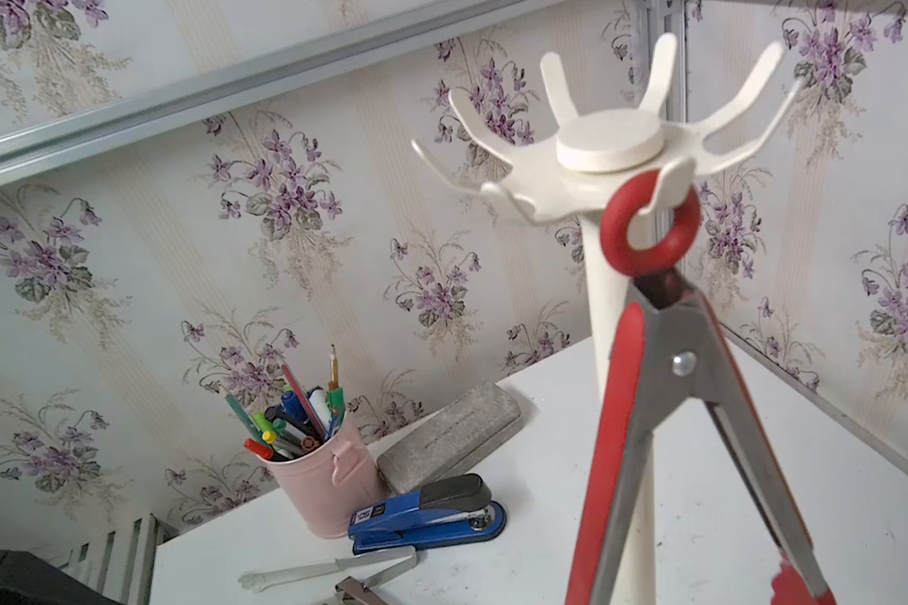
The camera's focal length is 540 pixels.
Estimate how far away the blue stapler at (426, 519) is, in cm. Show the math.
True span ≈ 6.0 cm
Edges: (421, 487), (431, 547)
Apparent span = √((431 − 421)² + (547 − 487)²) = 61 px
Distance from the camera = focal length × true span / apparent span = 540 × 6.0 / 61 = 53.1 cm
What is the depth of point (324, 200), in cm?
57.1
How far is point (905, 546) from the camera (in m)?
0.457
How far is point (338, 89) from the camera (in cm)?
52.8
